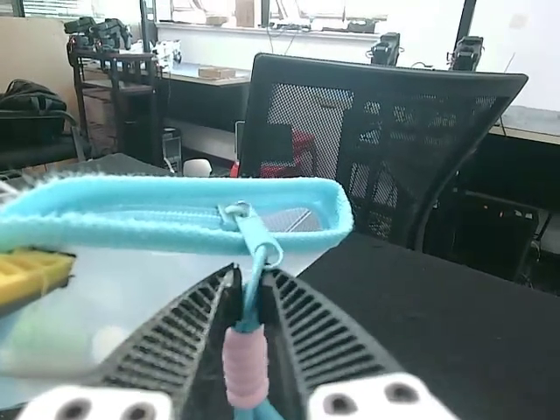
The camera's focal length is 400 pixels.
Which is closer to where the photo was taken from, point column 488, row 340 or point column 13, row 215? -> point column 13, row 215
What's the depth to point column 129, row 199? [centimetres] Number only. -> 13.2
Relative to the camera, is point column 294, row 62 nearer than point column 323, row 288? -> No.
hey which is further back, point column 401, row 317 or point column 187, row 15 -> point column 187, row 15
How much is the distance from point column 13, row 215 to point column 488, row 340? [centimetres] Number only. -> 34.3
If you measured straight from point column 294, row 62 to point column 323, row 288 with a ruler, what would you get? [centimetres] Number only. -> 40.5
